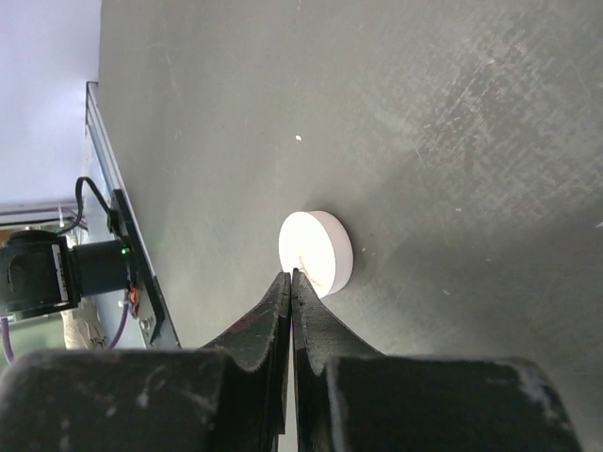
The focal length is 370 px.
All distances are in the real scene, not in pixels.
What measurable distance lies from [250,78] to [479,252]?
15.2 centimetres

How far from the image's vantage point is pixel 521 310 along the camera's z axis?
0.106m

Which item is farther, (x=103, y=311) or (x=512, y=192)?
(x=103, y=311)

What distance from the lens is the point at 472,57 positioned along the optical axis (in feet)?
0.350

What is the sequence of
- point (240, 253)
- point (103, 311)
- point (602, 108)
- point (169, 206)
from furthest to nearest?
point (103, 311), point (169, 206), point (240, 253), point (602, 108)

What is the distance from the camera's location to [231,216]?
24.5 cm

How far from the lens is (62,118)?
23.39 inches

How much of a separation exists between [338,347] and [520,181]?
6.9cm

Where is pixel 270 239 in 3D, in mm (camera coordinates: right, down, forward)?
(-17, 6, 209)

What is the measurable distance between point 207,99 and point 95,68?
1.386 ft

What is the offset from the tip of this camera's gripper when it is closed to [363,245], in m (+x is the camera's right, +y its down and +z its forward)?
(0.029, -0.013, 0.004)

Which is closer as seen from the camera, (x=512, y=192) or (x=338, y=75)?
(x=512, y=192)

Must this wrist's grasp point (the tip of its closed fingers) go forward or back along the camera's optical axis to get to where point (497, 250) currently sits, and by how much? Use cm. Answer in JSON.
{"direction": "back", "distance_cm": 4.0}

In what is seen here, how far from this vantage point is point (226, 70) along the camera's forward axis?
222mm

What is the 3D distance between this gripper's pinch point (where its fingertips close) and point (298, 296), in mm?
35

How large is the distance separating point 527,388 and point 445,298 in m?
0.099

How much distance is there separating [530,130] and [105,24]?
1.641ft

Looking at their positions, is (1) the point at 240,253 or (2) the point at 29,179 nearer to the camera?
(1) the point at 240,253

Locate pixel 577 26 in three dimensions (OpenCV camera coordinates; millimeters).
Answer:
(65, -48, 87)

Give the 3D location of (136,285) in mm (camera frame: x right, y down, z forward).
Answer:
(-201, 69, 447)

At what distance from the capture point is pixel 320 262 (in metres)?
0.151

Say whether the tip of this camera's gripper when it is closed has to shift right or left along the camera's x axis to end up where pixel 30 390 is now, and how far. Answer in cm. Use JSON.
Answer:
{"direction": "left", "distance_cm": 1.9}

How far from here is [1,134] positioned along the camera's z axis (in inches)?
22.28

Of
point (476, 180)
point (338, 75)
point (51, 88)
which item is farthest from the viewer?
point (51, 88)

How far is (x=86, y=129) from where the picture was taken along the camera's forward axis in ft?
2.048

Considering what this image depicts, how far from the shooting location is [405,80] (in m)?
0.125

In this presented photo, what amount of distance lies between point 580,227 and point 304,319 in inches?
2.88
